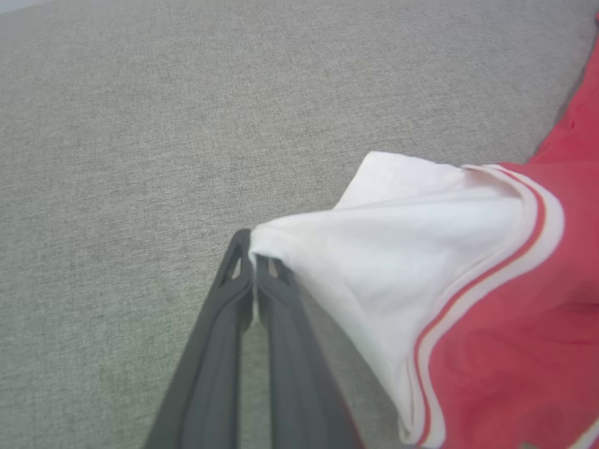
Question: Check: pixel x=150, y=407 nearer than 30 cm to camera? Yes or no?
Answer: Yes

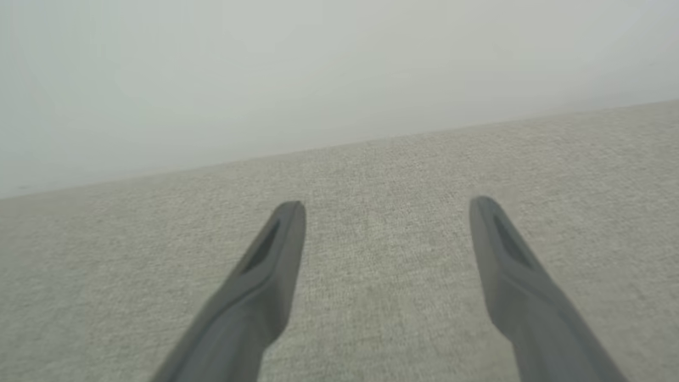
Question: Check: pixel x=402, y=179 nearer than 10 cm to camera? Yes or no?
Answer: No

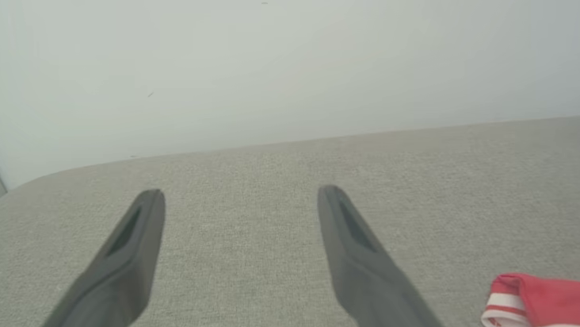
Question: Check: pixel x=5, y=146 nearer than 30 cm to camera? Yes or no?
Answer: No

